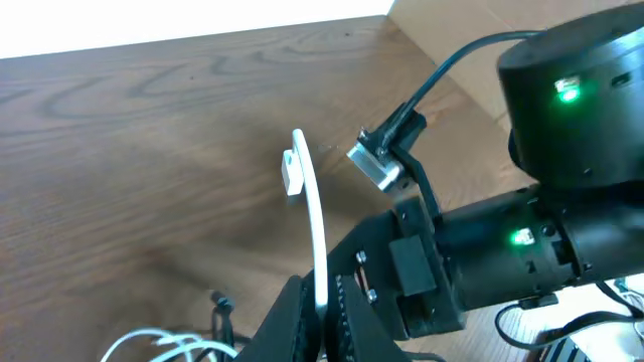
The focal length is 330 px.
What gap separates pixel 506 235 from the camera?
155 mm

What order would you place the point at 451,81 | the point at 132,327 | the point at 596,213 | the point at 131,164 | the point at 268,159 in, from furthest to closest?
the point at 451,81
the point at 268,159
the point at 131,164
the point at 132,327
the point at 596,213

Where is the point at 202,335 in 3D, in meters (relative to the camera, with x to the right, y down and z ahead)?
(-0.127, 0.160, 0.337)

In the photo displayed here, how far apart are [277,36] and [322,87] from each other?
0.159 meters

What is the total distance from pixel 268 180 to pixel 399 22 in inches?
26.40

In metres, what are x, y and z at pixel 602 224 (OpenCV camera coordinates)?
(0.121, 0.019, 0.141)

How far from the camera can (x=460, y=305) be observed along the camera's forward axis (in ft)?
0.521

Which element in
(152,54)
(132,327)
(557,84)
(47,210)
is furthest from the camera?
(152,54)

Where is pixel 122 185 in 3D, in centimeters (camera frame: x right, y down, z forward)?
(-24.6, 0.5, 39.4)

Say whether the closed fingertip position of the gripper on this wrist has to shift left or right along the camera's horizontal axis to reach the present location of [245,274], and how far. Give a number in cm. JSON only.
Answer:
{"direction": "left", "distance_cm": 9.4}

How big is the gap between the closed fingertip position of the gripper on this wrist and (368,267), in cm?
7.8

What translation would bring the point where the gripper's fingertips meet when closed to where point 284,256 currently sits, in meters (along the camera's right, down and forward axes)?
(-0.051, 0.063, 0.321)

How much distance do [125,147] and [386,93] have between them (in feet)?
1.653

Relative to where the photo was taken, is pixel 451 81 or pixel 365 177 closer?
pixel 365 177

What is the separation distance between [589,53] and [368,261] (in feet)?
0.406

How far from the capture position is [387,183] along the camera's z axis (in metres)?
0.214

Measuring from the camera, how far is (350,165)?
1.790ft

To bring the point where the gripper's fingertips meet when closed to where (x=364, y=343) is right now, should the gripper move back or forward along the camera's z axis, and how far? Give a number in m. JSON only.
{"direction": "back", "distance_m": 0.034}

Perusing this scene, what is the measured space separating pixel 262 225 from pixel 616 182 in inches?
14.42

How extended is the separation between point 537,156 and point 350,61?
0.636m

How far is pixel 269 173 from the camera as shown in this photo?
48.0cm

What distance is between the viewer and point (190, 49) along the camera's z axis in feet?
1.860

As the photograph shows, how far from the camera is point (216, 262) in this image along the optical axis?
383 millimetres

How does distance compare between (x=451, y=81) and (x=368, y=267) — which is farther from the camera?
(x=451, y=81)

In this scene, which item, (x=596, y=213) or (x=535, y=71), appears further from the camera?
(x=596, y=213)

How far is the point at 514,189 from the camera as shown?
0.670 m

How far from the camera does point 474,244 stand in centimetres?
15.9
